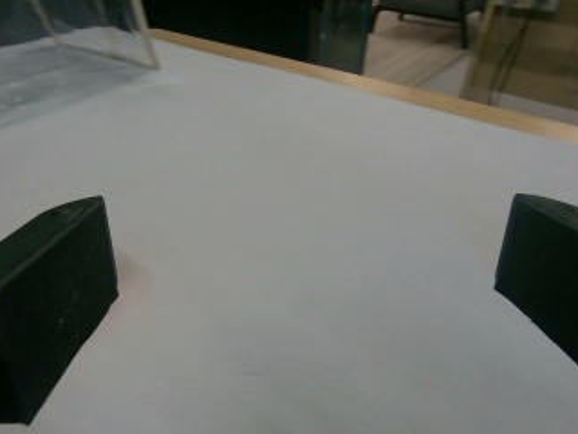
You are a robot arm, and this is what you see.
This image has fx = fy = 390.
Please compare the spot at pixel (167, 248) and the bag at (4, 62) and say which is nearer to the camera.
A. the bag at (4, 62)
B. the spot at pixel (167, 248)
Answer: B. the spot at pixel (167, 248)
